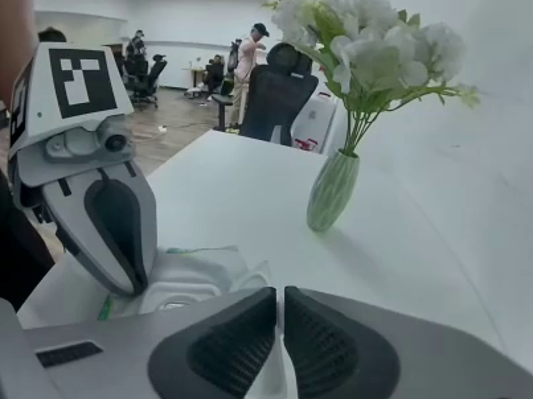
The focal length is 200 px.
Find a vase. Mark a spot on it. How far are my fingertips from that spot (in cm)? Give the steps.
Where the fingertips would meet: pixel (264, 280), depth ≈ 10.7 cm
Vase: pixel (329, 190), depth ≈ 27.0 cm
Forward = object depth − fingertip depth = 27.0 − 10.7 = 16.3 cm
Right of the fingertips ≈ 8.0 cm
Down from the fingertips ≈ -4.7 cm
Distance = √(forward² + right² + down²) = √(16.3² + 8.0² + (-4.7)²) = 18.8 cm
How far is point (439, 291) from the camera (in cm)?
24.0
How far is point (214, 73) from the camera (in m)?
4.920
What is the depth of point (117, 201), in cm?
15.0
